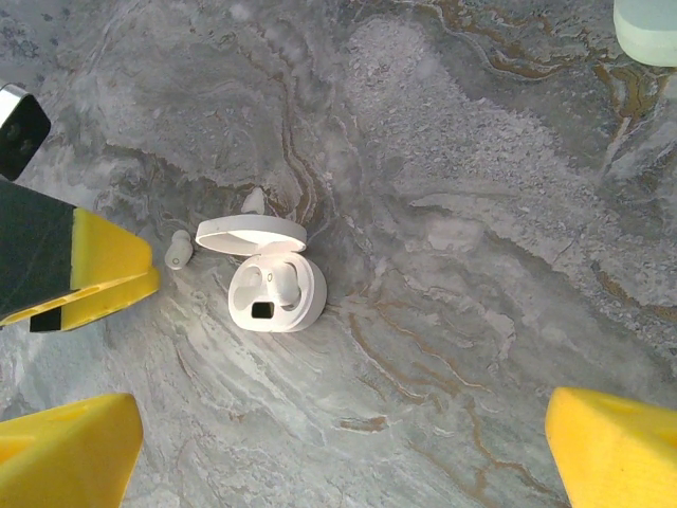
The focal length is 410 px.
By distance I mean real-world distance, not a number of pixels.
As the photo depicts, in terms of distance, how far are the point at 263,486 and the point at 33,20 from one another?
0.735m

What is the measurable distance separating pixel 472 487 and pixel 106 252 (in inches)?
6.99

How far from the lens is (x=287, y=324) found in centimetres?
19.9

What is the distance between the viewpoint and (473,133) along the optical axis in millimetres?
188

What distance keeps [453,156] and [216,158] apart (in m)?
0.180

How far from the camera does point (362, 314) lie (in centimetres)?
19.7

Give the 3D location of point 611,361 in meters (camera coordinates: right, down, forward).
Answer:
(0.092, 0.036, 0.138)

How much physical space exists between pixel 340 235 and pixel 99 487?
0.509ft

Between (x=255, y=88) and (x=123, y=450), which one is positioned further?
(x=255, y=88)

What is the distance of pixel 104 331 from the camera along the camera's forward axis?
0.326m

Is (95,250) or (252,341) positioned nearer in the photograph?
(95,250)

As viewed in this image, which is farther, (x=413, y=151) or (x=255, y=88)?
(x=255, y=88)

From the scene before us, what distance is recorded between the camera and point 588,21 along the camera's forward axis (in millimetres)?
171

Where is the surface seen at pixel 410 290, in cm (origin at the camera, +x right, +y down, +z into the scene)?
(3.2, 1.6, 18.6)

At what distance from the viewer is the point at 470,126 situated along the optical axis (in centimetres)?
19.0

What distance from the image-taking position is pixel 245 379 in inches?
9.00

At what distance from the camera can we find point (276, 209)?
0.818 feet

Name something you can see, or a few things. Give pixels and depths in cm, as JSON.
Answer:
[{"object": "white charging case", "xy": [276, 289], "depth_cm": 19.9}]
